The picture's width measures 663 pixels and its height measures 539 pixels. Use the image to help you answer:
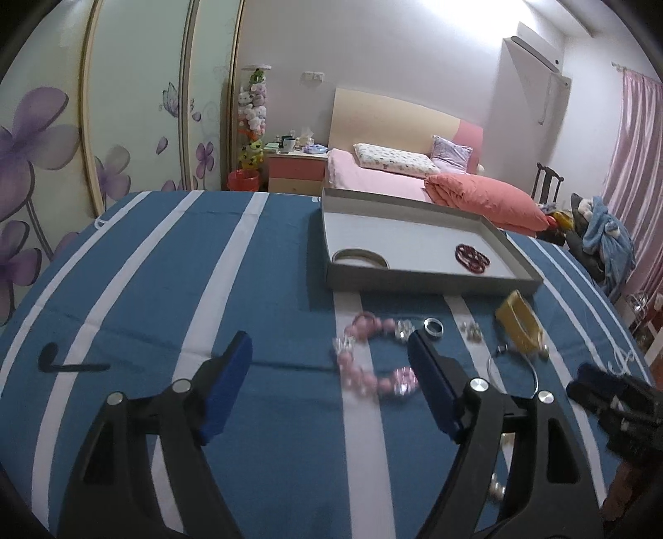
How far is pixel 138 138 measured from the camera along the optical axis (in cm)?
75.7

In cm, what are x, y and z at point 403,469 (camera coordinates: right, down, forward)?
(4.9, 13.4, 12.8)

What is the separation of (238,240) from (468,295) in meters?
0.298

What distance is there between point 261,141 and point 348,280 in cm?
203.5

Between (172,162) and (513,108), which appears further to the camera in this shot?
(513,108)

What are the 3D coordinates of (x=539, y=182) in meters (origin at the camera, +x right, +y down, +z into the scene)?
(2.138, -0.906, 1.831)

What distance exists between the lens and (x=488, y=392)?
0.065 meters

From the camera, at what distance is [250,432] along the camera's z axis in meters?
0.139

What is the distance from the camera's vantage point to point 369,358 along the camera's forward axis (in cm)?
20.1

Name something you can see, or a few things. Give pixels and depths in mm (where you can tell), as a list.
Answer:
- yellow watch (520, 326)
- nightstand (294, 166): 1838 mm
- pink bead bracelet (375, 359)
- pale bangle (359, 256)
- dark red bead bracelet (473, 258)
- silver ring (433, 328)

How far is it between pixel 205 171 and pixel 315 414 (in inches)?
73.11

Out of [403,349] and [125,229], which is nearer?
[403,349]

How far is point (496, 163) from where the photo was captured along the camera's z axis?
2143 millimetres

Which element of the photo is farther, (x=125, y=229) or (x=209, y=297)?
(x=125, y=229)

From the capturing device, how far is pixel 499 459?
4.98 inches

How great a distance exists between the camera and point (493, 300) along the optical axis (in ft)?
0.929

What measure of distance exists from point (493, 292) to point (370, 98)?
6.865 feet

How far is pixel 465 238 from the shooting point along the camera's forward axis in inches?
16.19
